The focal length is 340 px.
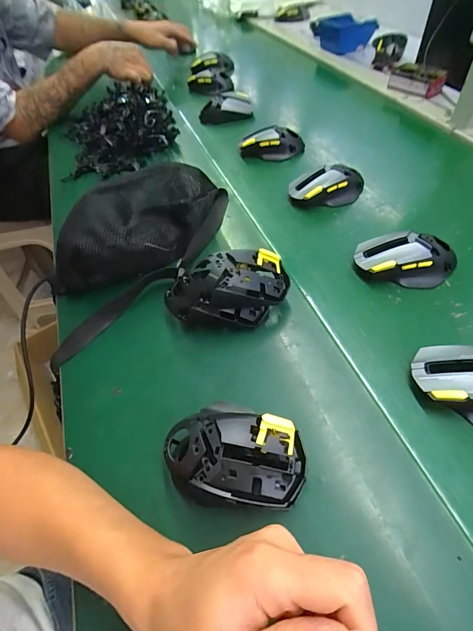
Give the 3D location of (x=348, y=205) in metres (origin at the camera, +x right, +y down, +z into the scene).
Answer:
(0.170, -0.166, 0.512)

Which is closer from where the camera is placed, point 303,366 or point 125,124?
point 303,366

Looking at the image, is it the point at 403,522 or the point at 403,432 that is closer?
the point at 403,522

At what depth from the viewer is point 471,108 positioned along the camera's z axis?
0.55 m

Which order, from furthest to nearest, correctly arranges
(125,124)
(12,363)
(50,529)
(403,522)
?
(12,363) → (125,124) → (403,522) → (50,529)

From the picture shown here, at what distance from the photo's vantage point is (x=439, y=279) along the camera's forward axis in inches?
15.67

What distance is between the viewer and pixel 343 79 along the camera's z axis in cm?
90.7

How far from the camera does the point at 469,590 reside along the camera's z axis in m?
0.24

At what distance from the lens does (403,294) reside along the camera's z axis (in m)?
0.40

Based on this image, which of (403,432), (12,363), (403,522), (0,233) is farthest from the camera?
(12,363)

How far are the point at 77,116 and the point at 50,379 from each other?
0.81m

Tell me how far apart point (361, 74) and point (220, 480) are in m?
1.02

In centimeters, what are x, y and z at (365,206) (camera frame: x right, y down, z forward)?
(19.1, -16.1, 50.2)

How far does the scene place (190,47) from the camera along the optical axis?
936 millimetres

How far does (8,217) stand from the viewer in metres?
0.99

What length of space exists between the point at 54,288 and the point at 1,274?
876 millimetres

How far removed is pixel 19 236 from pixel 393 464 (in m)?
1.16

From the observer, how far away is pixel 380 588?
0.24 m

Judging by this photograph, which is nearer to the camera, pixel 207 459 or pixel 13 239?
pixel 207 459

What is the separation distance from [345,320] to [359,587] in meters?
0.29

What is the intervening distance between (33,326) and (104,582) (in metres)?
1.33

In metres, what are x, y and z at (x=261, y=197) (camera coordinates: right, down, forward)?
(0.040, -0.194, 0.554)

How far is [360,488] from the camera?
11.04 inches
